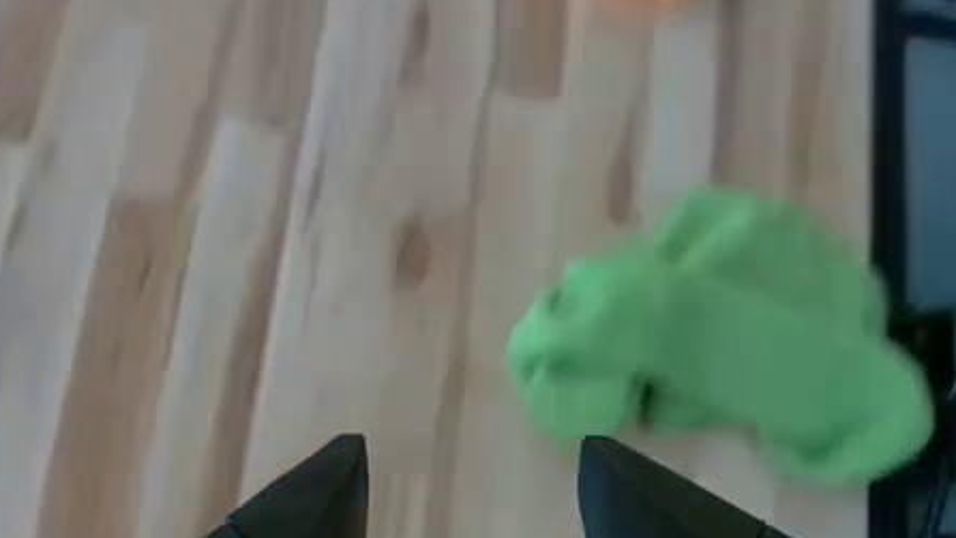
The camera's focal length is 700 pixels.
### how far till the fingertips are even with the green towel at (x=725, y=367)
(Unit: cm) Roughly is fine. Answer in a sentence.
Along the tool axis, the green towel at (x=725, y=367) sits beyond the tool tip by 20 centimeters.

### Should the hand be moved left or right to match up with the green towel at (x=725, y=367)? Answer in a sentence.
Measured against the claw, the green towel at (x=725, y=367) lies right.

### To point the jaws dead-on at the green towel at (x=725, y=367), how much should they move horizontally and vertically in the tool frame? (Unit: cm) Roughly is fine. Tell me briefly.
Shift 13 centimeters to the right and 6 centimeters down.

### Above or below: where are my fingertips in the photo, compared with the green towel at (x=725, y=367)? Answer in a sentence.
The fingertips appear below the green towel at (x=725, y=367) in the photo.

